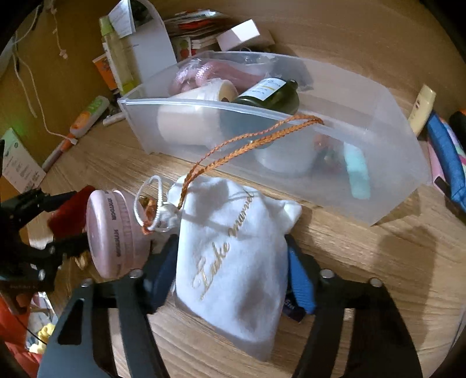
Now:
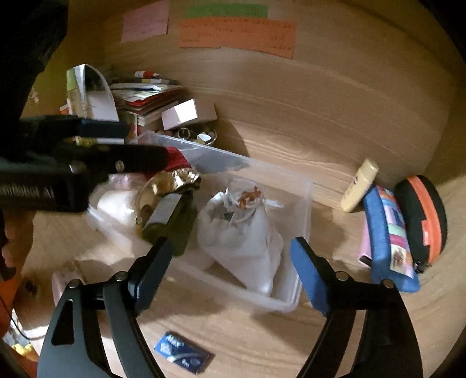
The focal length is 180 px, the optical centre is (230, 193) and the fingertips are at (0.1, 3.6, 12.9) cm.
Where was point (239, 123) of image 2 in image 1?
[297, 47]
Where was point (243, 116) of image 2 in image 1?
[300, 40]
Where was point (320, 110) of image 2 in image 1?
[374, 36]
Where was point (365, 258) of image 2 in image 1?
[440, 179]
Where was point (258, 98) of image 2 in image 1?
[313, 22]
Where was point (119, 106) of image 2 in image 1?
[171, 32]
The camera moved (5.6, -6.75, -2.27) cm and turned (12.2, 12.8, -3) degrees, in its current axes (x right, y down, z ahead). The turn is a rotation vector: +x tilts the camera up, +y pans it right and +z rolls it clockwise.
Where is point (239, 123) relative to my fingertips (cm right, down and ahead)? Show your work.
In image 1: (297, 47)
Lens distortion: too large to triangulate
Depth by eye ≈ 30.8 cm
Right of the camera ≈ 1.6 cm
Down from the camera ≈ -12.6 cm
From the fingertips = (right, down, depth) − fingertips = (1.6, -12.6, 30.8) − (0.1, 3.6, 12.9) = (1.5, -16.2, 17.9) cm
If I closed now, would that point be between the fingertips? no
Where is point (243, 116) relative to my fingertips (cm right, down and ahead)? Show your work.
In image 1: (300, 40)
Lens distortion: too large to triangulate
Depth by eye ≈ 29.6 cm
Right of the camera ≈ 2.3 cm
Down from the camera ≈ -13.6 cm
From the fingertips = (right, down, depth) − fingertips = (2.3, -13.6, 29.6) − (0.1, 3.6, 12.9) = (2.2, -17.2, 16.7) cm
If I closed now, would that point be between the fingertips? no
